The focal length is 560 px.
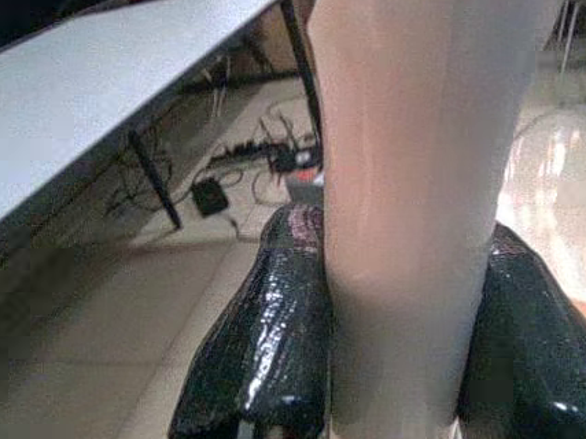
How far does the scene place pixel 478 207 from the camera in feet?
0.198

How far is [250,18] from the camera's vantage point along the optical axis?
91.7cm

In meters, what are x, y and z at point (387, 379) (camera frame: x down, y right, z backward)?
(0.021, 0.013, -0.075)

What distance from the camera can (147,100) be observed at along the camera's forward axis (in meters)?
0.677

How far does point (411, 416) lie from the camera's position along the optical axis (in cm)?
8.0

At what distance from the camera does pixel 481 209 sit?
0.061m

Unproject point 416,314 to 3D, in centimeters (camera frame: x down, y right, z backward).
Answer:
(1.1, 1.5, -6.7)

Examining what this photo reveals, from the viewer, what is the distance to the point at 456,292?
67 millimetres

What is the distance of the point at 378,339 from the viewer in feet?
0.234

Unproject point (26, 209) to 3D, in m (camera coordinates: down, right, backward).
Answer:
(-0.010, -0.237, -0.522)

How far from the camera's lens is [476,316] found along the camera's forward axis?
0.076 meters

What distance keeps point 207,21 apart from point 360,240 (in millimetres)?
974

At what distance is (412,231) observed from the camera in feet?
0.198
